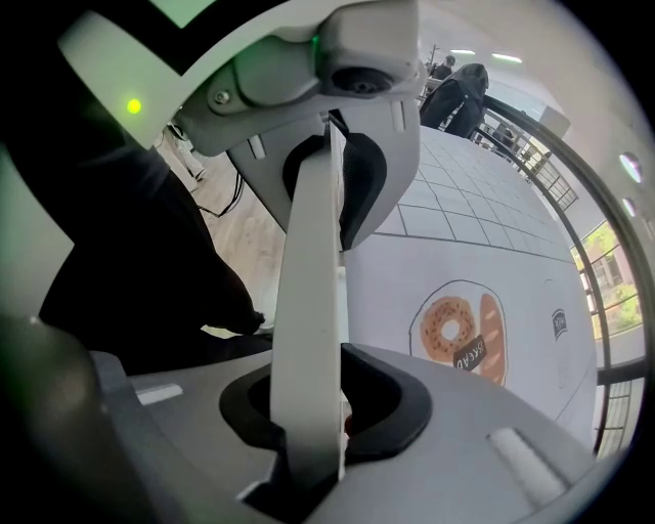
1. Is pixel (317, 168) further back in the scene than pixel (224, 175)? (yes/no)
No.
2. Is pixel (455, 205) further back in the scene than pixel (259, 294)? (yes/no)
No.
3. Is pixel (236, 205) further back in the scene than pixel (391, 326)? (yes/no)
Yes.
